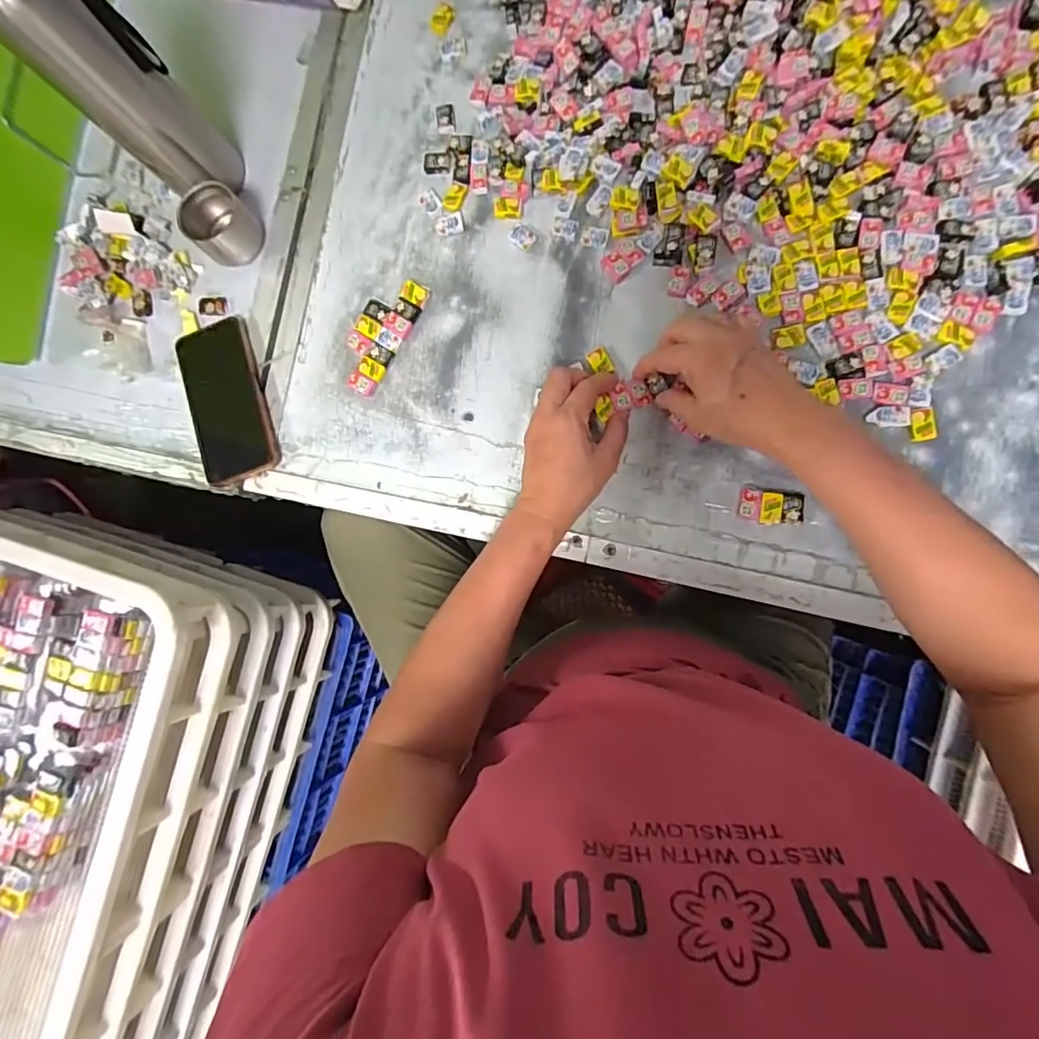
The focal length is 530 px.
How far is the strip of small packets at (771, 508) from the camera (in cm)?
46.2
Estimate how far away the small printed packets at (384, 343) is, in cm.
53.2
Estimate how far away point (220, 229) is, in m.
0.515
